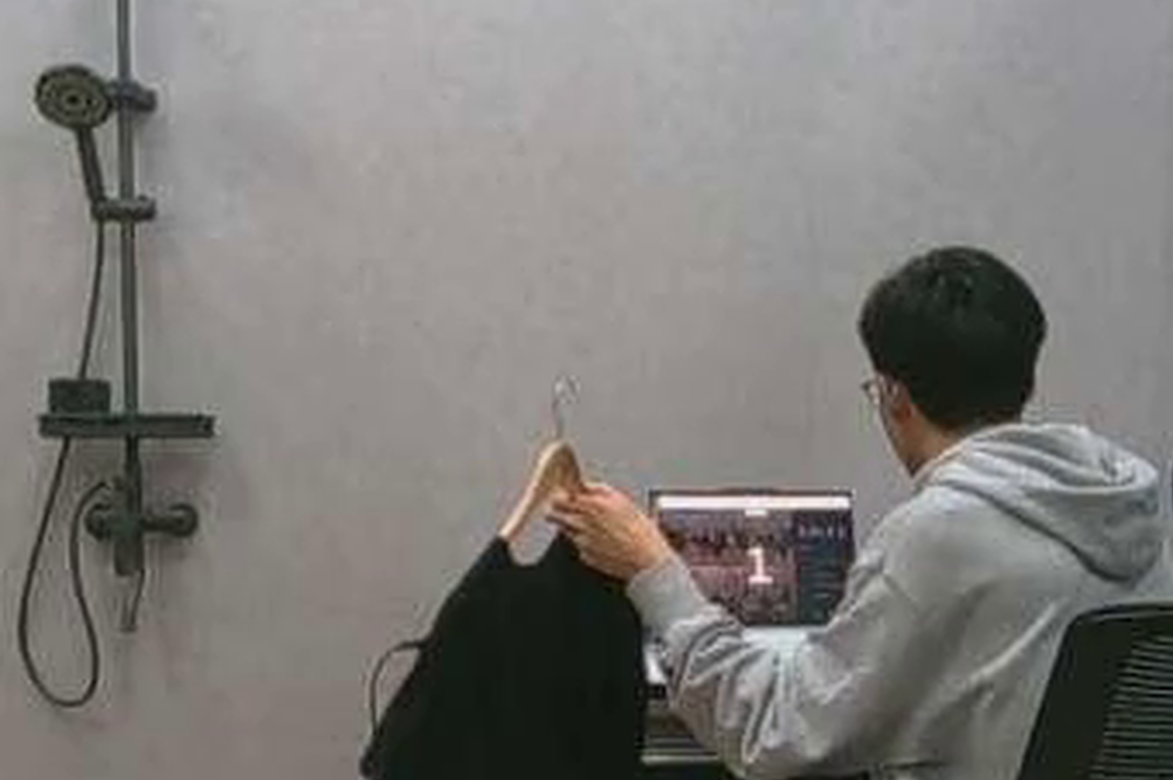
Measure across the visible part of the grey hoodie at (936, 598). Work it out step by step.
Real size ≈ 48.6 cm
Endpoints: (781, 777), (1085, 428)
Size in the image = √((1085 - 781)² + (777 - 428)²) = 463 px
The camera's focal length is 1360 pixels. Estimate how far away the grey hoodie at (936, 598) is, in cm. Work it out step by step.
Distance = focal length × real size / size in the image = 1360 × 48.6 / 463 = 142.8 cm
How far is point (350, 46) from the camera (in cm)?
234.5
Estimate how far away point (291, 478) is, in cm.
241.3
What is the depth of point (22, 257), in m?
2.360
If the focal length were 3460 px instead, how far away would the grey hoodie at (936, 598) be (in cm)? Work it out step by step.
Distance = focal length × real size / size in the image = 3460 × 48.6 / 463 = 363.2 cm
